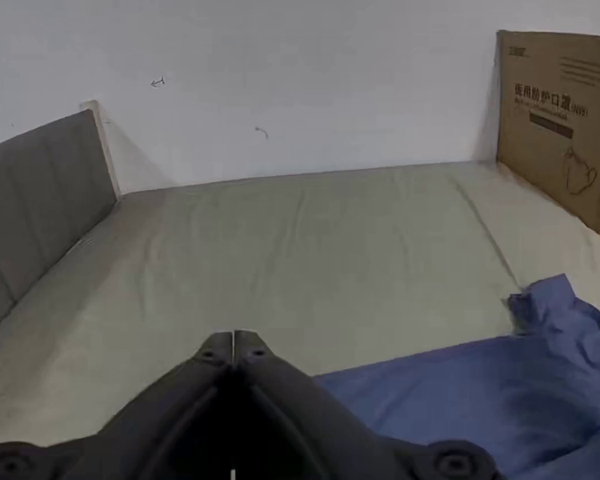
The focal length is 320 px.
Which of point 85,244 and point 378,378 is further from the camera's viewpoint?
point 85,244

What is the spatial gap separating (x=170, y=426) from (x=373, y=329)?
1.573 feet

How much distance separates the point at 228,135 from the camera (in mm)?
1049

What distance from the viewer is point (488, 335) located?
1.530 ft

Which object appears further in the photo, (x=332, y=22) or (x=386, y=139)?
(x=386, y=139)

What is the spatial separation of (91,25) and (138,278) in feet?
2.987

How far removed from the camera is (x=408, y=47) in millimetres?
935

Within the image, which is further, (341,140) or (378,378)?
(341,140)

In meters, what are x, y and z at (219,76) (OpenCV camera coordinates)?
(-0.247, -0.531, 0.944)

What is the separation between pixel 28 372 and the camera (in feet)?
1.315

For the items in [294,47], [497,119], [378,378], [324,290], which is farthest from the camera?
[497,119]

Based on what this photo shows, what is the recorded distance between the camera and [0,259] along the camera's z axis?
1.668 ft

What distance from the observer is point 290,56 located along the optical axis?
930mm

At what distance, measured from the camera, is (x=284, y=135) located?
1063mm

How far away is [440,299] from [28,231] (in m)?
0.917

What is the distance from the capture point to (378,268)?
0.642 m

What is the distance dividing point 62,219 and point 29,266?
0.188 metres

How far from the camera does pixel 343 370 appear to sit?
0.445m

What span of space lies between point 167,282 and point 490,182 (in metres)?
1.002

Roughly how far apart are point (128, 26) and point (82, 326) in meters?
0.954

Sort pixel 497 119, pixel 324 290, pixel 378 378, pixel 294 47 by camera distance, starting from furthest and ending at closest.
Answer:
pixel 497 119 → pixel 294 47 → pixel 324 290 → pixel 378 378

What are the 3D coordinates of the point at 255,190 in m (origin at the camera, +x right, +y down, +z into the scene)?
(-0.143, -0.161, 1.036)

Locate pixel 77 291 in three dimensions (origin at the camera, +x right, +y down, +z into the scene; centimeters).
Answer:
(-48.7, 12.9, 60.5)
